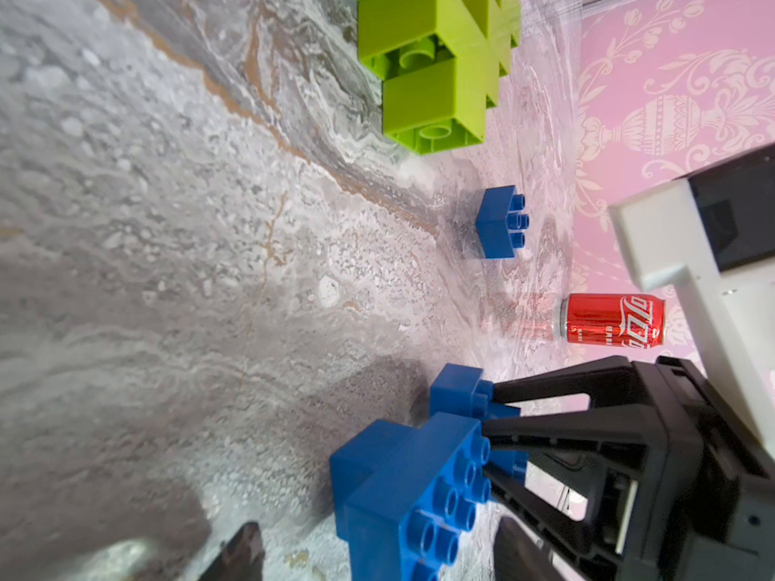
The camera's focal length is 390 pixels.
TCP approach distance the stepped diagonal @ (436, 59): 10 centimetres
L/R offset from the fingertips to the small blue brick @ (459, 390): 4 centimetres right
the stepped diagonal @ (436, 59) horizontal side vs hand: right
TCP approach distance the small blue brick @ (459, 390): 8 centimetres
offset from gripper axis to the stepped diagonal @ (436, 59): 2 centimetres right, 10 centimetres up
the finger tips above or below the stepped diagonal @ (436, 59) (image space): below
